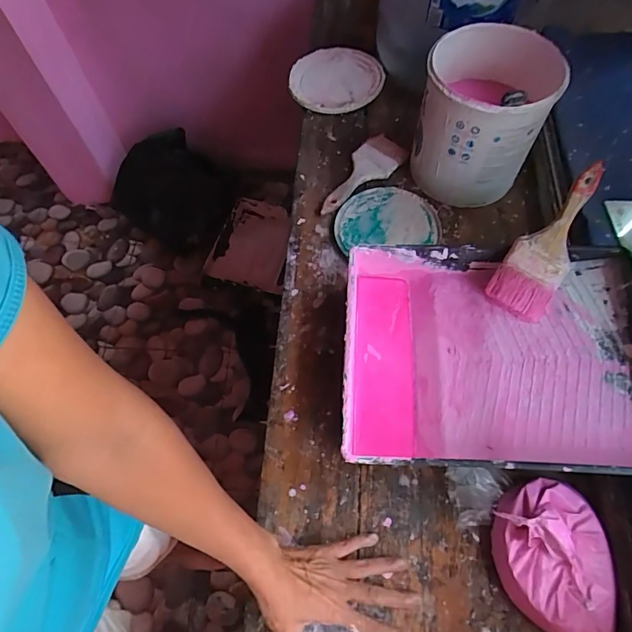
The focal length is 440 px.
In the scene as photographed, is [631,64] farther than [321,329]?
Yes

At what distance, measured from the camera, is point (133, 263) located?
1.543 meters

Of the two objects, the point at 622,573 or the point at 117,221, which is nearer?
the point at 622,573

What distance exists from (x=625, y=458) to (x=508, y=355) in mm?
156

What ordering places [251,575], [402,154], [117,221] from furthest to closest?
[117,221] → [402,154] → [251,575]

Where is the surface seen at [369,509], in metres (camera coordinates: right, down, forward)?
(0.062, 0.224, 0.512)

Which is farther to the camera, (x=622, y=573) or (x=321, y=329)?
(x=321, y=329)

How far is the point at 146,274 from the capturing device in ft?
4.984

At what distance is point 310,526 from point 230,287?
103.4cm

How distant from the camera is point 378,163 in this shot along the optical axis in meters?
0.741

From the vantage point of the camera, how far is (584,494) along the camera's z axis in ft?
1.609

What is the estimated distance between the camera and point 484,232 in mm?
687

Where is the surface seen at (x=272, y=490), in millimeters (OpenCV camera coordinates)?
(-51, 207, 525)

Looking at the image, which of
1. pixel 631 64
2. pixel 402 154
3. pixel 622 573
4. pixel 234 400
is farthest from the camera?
pixel 234 400

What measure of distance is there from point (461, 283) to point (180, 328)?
1066 millimetres

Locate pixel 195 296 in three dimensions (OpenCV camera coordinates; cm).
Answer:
(-40.1, -6.4, 147.4)

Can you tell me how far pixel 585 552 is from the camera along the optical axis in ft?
1.502

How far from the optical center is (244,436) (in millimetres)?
1241

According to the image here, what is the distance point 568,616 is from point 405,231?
49.5 centimetres

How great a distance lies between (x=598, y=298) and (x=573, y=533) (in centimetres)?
28.1

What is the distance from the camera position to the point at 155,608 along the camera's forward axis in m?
1.074

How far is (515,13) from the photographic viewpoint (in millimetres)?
709

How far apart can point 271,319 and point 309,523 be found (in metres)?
0.933
